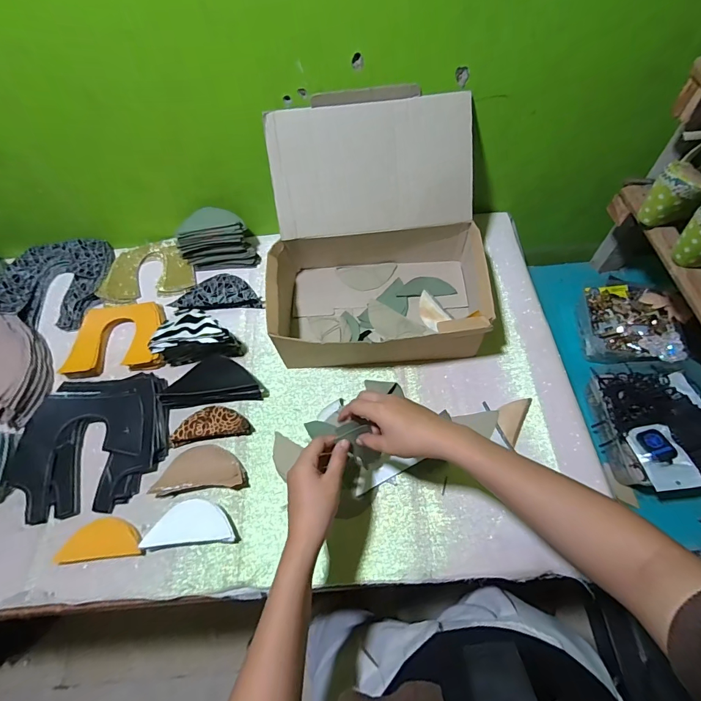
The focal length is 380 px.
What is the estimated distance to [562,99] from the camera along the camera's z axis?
1.800 ft

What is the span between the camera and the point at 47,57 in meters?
0.497

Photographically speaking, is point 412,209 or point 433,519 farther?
point 412,209

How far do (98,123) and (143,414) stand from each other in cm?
44.5

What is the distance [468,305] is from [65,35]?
0.678m

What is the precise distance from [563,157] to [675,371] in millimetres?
424

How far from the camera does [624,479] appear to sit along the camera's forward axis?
23.64 inches

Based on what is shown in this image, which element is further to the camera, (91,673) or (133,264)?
(91,673)

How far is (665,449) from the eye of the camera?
22.30 inches

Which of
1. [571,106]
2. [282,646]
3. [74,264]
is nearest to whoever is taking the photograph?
[282,646]

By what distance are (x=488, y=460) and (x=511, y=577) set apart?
212 mm

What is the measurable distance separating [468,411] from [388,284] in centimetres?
26.2

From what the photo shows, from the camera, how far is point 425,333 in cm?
63.6

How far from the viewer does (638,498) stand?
61.5 cm

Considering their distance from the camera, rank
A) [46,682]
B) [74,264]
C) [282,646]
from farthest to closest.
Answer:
[46,682] > [74,264] > [282,646]

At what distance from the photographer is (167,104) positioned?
0.553 meters

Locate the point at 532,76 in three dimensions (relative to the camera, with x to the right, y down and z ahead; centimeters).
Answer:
(26.9, -40.4, 51.9)

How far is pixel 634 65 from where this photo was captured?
1.649 ft

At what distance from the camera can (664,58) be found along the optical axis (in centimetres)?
49.2

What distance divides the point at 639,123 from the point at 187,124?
715mm

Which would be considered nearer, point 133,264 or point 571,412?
point 571,412

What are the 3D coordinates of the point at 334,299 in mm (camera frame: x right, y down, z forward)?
(-26, -96, 691)

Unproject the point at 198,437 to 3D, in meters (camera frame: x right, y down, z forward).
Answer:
(-0.219, 0.124, 0.587)
